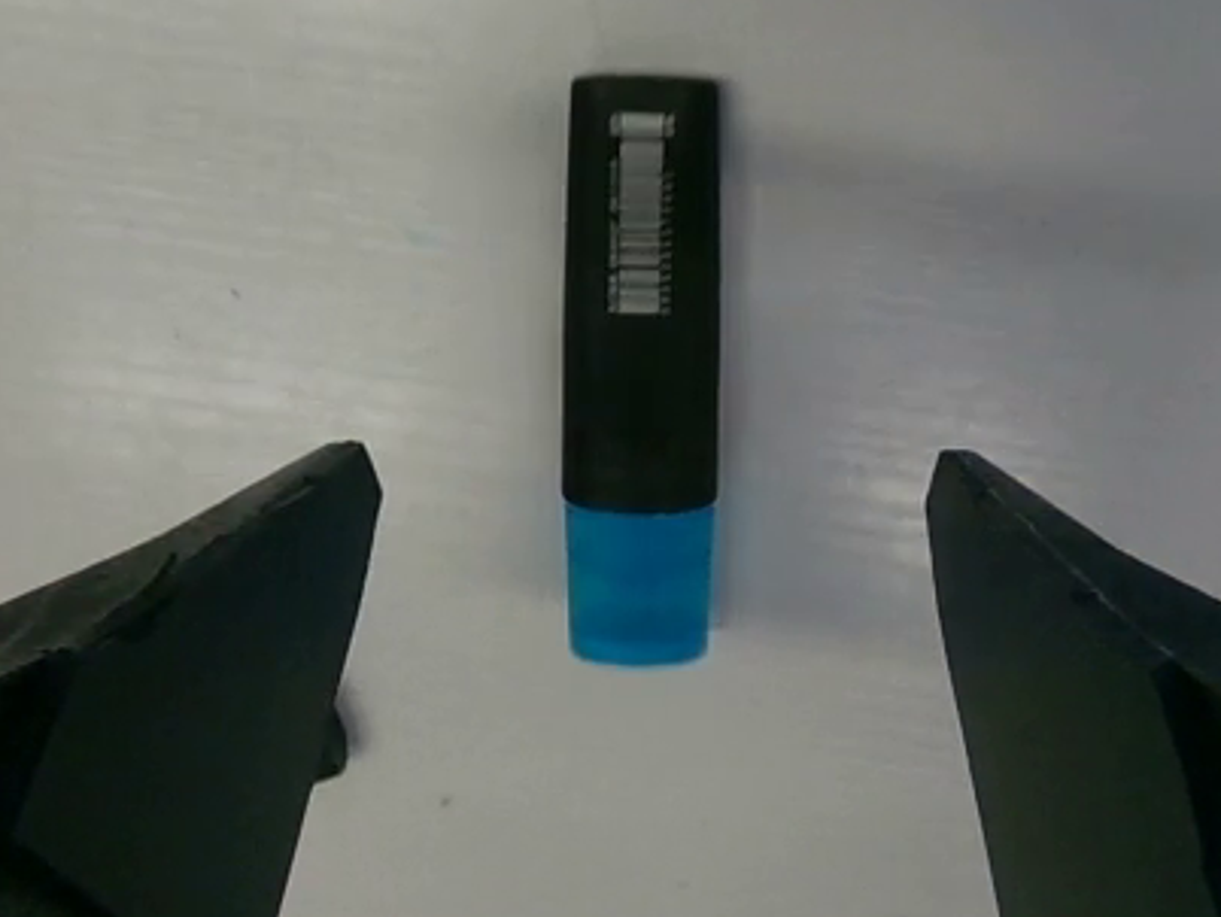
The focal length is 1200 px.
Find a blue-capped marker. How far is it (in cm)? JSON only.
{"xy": [642, 217], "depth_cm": 19.3}
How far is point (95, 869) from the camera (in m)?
0.082
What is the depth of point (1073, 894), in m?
0.095
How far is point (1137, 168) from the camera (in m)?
0.204
